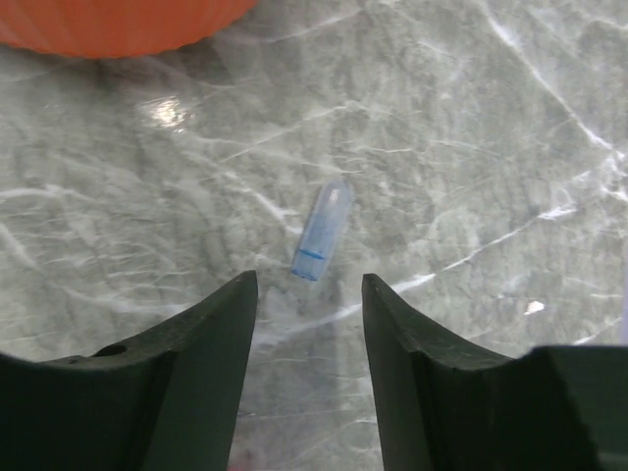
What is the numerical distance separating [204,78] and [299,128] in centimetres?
4.1

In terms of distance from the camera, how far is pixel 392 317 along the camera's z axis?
0.319 ft

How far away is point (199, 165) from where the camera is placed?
14.7 cm

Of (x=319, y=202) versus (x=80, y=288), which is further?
(x=319, y=202)

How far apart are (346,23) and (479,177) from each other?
0.335 ft

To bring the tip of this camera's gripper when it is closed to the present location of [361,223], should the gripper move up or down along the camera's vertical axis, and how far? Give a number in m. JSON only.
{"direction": "up", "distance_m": 0.023}

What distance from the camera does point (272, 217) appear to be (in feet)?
0.532

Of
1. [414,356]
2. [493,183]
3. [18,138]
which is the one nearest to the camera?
[414,356]

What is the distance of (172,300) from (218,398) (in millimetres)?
66

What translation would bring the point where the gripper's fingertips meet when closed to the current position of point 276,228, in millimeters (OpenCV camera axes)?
(-14, -21, 15)

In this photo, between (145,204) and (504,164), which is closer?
(145,204)

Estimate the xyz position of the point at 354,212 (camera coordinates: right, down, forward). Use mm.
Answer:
(15, -10, 177)

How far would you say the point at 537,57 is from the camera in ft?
0.666

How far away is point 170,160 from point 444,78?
0.130 m

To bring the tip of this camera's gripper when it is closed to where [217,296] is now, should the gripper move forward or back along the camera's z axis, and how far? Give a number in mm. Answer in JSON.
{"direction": "back", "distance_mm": 33}

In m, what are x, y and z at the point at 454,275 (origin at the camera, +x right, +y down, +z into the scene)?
(0.072, 0.023, 0.207)

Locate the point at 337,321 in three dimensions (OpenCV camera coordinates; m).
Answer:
(0.007, 0.042, 0.184)

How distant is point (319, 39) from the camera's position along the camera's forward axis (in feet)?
0.513

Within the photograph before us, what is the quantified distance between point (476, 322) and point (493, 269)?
32mm

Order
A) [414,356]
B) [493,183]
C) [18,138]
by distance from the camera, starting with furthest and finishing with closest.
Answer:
[493,183], [18,138], [414,356]

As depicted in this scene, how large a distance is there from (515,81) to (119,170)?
194mm

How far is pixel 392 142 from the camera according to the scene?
178 mm

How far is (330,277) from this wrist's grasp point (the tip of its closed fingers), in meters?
0.030

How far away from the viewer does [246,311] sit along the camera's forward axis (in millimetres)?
132

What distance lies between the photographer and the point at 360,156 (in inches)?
6.82

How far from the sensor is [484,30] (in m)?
0.187

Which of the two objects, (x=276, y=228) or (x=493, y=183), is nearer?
(x=276, y=228)
